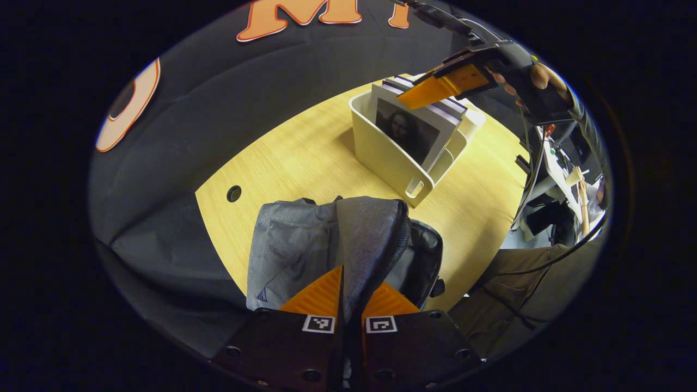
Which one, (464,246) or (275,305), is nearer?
(275,305)

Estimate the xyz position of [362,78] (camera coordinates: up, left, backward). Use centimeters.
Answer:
(56.3, -5.9, -54.6)

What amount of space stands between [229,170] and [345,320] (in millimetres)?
597

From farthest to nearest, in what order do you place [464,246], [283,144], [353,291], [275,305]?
[283,144] > [464,246] > [275,305] > [353,291]

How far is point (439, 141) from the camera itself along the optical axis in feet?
0.761

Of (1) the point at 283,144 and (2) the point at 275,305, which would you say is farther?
(1) the point at 283,144

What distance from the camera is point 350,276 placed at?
0.370ft

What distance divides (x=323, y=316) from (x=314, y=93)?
65.1cm

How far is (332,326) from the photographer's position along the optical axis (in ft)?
0.194

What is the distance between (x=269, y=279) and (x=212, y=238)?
0.889 ft

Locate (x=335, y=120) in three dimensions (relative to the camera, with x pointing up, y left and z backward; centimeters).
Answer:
(30.0, 3.9, -52.2)

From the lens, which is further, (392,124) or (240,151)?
(240,151)

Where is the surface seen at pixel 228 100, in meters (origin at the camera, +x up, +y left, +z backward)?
(0.294, 0.308, -0.301)

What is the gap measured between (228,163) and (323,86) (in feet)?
1.471

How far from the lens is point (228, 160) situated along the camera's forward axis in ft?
1.589

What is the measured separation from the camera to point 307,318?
0.210ft

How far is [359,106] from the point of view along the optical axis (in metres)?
0.315

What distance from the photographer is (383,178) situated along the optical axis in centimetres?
41.1

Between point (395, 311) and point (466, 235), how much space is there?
1.264ft

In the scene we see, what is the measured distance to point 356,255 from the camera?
0.124 meters

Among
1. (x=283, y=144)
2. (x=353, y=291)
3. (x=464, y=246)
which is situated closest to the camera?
(x=353, y=291)

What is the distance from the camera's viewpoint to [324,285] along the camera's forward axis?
0.107 m

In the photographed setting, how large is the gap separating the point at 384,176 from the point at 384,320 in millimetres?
367
